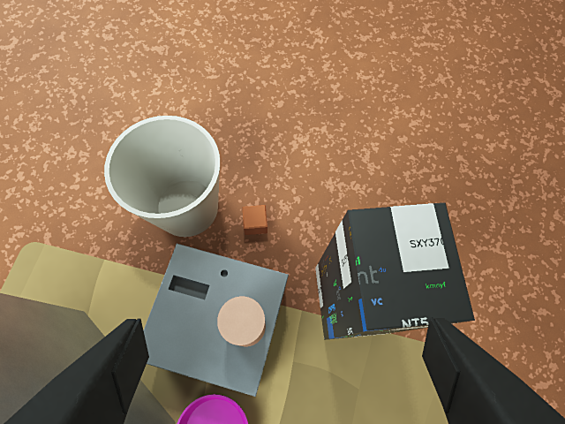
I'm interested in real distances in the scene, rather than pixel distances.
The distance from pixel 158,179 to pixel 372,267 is 20.8 centimeters.
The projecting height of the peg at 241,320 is 5.1 centimeters.
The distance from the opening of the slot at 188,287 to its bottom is 1.2 centimeters.
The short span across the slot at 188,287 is 1.0 centimeters.
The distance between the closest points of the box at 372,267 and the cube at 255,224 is 5.0 centimeters.
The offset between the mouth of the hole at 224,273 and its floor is 0.5 centimeters.
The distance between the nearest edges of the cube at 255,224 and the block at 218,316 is 3.4 centimeters.
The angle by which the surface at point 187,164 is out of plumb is 8 deg.
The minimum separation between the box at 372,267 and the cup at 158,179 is 8.4 centimeters.
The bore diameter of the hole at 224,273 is 0.5 centimeters.
